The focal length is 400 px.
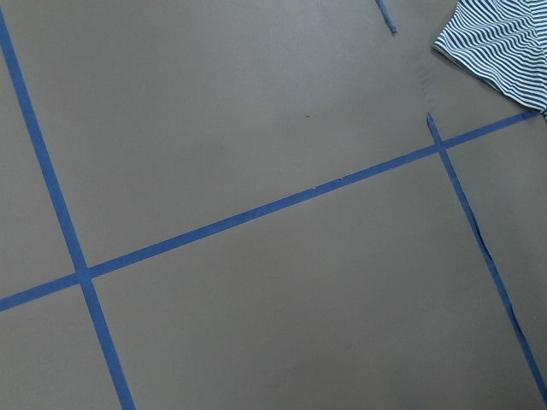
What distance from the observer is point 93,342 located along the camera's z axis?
1.125 ft

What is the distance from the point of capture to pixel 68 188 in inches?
14.12

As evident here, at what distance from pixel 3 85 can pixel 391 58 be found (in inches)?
15.87

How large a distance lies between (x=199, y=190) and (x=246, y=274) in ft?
0.31

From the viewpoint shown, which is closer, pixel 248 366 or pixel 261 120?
pixel 248 366

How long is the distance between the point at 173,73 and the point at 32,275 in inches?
8.99

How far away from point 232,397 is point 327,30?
0.40m

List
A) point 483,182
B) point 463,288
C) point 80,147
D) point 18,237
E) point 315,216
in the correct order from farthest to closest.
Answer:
point 483,182, point 463,288, point 315,216, point 80,147, point 18,237

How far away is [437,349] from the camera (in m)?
0.42

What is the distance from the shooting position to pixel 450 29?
0.49 metres

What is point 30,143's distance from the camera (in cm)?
35.7

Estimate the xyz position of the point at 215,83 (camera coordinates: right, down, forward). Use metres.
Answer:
(-0.060, -0.128, 0.409)

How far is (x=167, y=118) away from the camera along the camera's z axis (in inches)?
15.40

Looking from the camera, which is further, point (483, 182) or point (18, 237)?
point (483, 182)

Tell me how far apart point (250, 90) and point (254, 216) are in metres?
0.13

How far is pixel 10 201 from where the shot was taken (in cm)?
34.6

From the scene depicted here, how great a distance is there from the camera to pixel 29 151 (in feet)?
1.17

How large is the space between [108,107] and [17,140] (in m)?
0.08

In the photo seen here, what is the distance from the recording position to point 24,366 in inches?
12.89

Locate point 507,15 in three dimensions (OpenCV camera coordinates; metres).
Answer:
(0.309, -0.254, 0.522)

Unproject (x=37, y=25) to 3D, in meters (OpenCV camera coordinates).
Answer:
(-0.225, -0.174, 0.376)

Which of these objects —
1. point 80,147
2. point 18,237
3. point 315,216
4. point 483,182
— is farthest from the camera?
point 483,182
